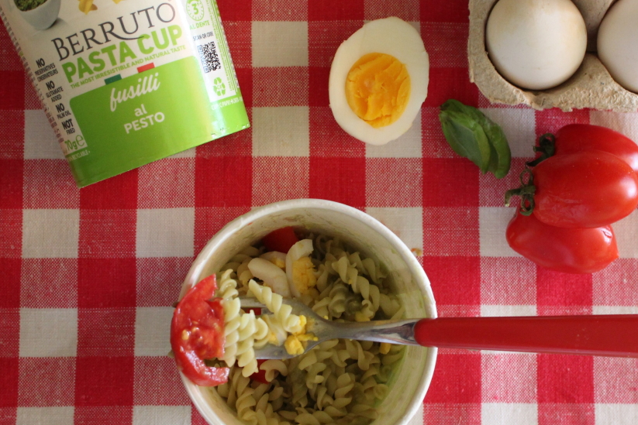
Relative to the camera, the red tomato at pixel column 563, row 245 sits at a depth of 34 cm.
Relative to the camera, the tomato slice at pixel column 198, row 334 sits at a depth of 28 cm.
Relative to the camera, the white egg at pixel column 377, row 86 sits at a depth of 34 cm.
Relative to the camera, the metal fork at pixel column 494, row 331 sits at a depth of 28 cm.
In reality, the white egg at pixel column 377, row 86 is 4 cm wide.
